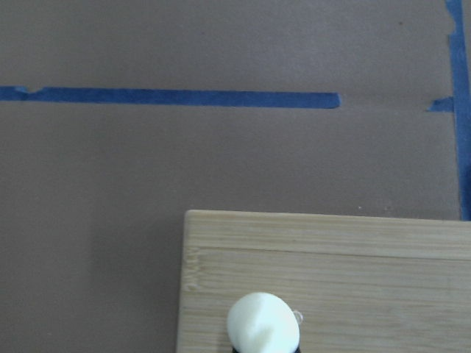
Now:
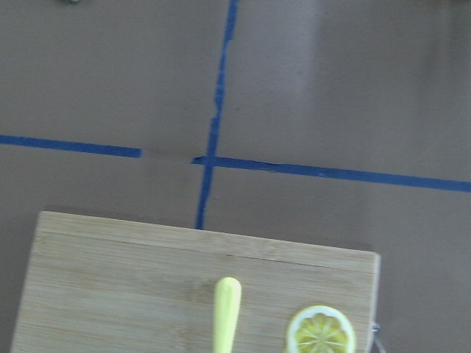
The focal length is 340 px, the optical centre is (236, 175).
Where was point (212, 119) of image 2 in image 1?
[450, 37]
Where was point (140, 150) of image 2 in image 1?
[334, 96]
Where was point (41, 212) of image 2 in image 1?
[189, 212]
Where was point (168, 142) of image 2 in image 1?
[385, 79]
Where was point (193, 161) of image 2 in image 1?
[432, 107]
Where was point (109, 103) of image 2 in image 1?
[271, 26]
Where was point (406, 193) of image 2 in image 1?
out of view
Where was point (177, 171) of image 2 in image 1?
[410, 125]
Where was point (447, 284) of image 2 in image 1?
out of view
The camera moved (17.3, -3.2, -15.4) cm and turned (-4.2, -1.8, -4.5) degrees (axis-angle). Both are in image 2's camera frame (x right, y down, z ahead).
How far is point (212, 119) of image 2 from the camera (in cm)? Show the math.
Match in image 1: (450, 37)
Lens distortion: small
Without the rotation = (450, 37) rotated by (4.2, 1.8, 4.5) degrees = (484, 23)
Shift in x = 484 - 212 = 272 px
Pixels from centre = 484 - 236 = 248 px
Depth = (focal length × move right - pixels from centre × move ahead) / shift = (340 × 17.3 - 248 × (-15.4)) / 272 = (5882 - (-3819.2)) / 272 = 9701.2 / 272 = 35.7 cm
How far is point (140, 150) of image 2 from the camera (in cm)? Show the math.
Match in image 1: (334, 96)
Lens distortion: small
Without the rotation = (334, 96) rotated by (4.2, 1.8, 4.5) degrees = (355, 77)
Shift in x = 355 - 140 = 215 px
Pixels from centre = 355 - 236 = 119 px
Depth = (focal length × move right - pixels from centre × move ahead) / shift = (340 × 17.3 - 119 × (-15.4)) / 215 = (5882 - (-1832.6)) / 215 = 7714.6 / 215 = 35.9 cm
